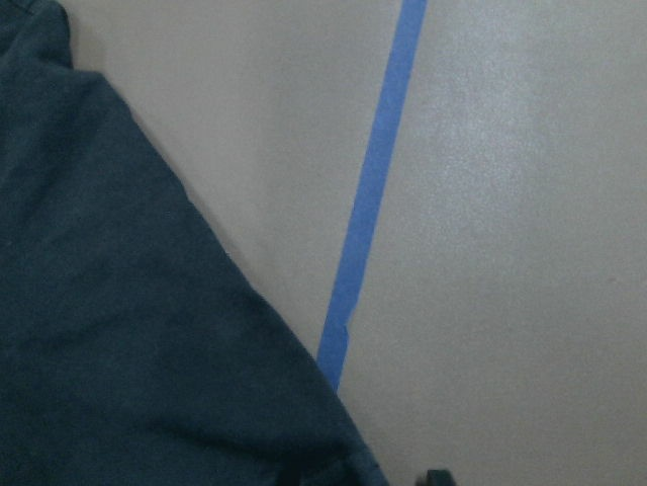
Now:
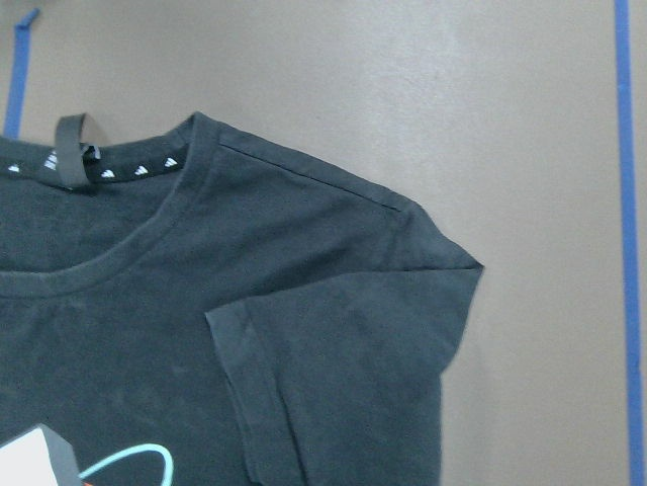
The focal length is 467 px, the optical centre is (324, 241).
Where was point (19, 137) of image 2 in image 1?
out of view
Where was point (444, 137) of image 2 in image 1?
out of view
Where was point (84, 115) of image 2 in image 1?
out of view
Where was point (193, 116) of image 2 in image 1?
out of view
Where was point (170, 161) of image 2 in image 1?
out of view
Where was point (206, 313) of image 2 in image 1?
out of view
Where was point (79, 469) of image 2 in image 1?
out of view
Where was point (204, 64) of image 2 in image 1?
out of view
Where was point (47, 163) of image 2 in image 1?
out of view
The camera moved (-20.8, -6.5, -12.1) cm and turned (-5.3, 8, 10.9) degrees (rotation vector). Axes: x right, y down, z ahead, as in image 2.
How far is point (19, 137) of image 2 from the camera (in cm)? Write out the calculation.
In image 1: out of view, so can't triangulate
Depth by eye ≈ 29.8 cm
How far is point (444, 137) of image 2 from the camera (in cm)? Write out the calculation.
In image 1: out of view, so can't triangulate
Depth by eye ≈ 30.6 cm
